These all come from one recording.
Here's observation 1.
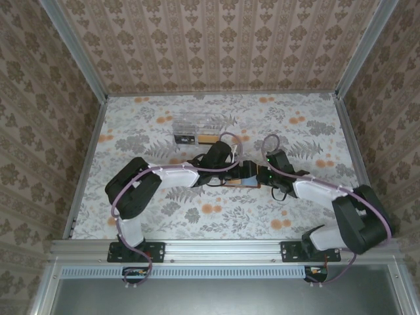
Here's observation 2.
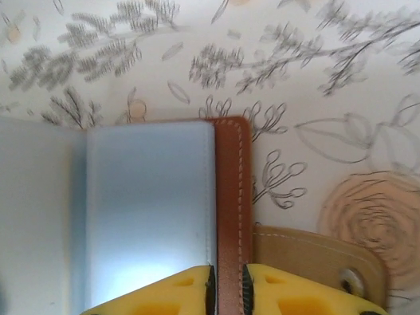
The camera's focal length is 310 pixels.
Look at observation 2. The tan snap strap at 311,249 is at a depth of 11 centimeters.
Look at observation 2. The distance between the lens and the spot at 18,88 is 17 centimeters.
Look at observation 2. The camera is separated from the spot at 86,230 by 13 centimeters.
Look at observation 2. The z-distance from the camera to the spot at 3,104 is 18 centimeters.
